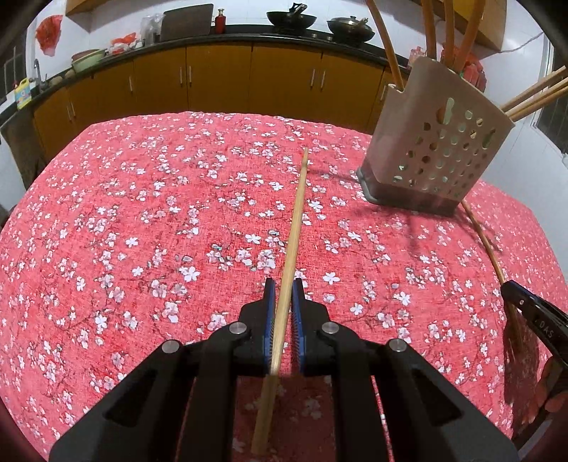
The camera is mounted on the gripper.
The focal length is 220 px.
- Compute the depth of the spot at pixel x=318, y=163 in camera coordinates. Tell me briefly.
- That's 224 millimeters.
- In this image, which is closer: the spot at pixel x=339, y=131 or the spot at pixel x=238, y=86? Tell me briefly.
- Should be the spot at pixel x=339, y=131.
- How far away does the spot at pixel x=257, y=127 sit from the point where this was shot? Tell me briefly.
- 262 millimeters from the camera.
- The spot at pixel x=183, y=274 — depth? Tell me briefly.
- Maybe 127 millimeters.
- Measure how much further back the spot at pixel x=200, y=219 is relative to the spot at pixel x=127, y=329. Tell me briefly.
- Around 61 millimeters, I think.
